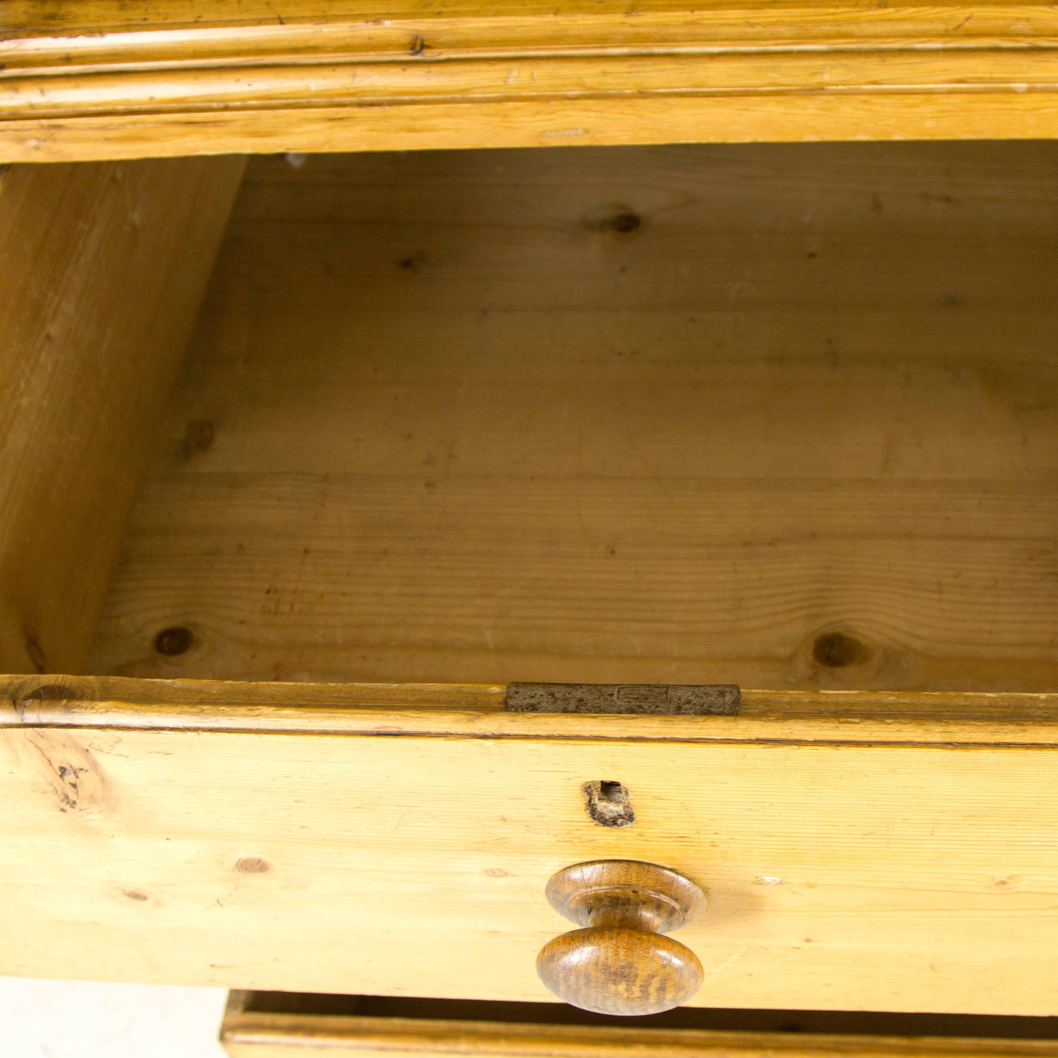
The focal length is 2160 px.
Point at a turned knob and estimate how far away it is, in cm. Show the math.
Location: (622, 937)
Endpoints: (617, 1014), (626, 861)
Span in pixels = √((626 - 617)² + (1014 - 861)²) = 153 px
True span ≈ 4.8 cm
Distance from the camera = focal length × true span / span in pixels = 2160 × 4.8 / 153 = 67.8 cm
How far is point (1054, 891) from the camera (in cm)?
68.5
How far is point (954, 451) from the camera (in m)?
0.840
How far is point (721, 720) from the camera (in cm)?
62.2
